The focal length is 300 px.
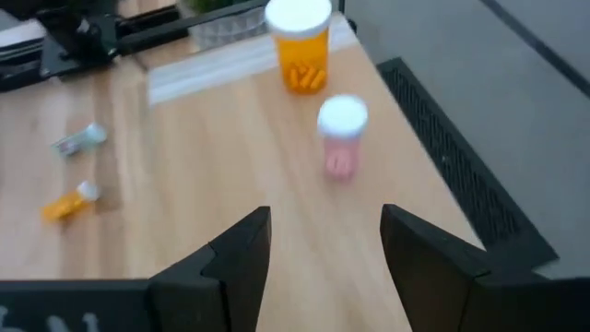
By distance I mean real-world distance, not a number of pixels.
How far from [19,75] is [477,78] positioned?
1.615m

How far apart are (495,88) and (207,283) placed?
1645 mm

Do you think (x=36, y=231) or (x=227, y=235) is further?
(x=36, y=231)

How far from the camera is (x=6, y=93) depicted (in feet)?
1.626

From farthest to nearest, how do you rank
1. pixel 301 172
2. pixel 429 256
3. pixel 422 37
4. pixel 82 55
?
pixel 422 37, pixel 82 55, pixel 301 172, pixel 429 256

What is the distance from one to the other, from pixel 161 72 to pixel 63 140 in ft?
0.889

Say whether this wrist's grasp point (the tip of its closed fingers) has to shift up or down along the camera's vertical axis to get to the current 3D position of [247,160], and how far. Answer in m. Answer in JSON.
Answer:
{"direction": "up", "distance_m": 0.024}

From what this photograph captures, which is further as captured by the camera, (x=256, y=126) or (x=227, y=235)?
(x=256, y=126)

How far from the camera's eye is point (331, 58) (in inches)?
10.10

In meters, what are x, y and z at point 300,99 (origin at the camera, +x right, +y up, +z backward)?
(0.000, 0.055, -0.241)

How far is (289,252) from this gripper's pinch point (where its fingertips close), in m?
0.084

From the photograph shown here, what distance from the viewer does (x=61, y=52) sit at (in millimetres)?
489

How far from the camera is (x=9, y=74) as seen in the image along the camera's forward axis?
480 millimetres

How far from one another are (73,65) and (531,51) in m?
1.843

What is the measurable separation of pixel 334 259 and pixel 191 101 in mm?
174

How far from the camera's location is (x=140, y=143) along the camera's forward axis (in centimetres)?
42.4

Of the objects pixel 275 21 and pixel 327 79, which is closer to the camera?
pixel 275 21

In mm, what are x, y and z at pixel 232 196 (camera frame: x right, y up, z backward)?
(-46, -21, -207)

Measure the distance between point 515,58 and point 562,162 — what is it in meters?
0.585

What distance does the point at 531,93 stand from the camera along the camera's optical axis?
4.363 ft

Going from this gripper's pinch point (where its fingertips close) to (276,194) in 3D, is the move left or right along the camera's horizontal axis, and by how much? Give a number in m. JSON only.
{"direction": "left", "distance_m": 0.027}

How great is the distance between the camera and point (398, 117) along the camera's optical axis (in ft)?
0.729

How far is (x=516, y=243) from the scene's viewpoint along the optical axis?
516mm

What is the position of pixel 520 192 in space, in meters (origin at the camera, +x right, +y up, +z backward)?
(0.837, -0.097, -1.118)

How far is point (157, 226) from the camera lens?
36.1 centimetres

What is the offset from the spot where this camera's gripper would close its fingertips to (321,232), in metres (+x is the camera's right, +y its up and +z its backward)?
(0.003, -0.023, -0.079)

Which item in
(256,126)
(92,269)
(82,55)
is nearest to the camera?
(256,126)
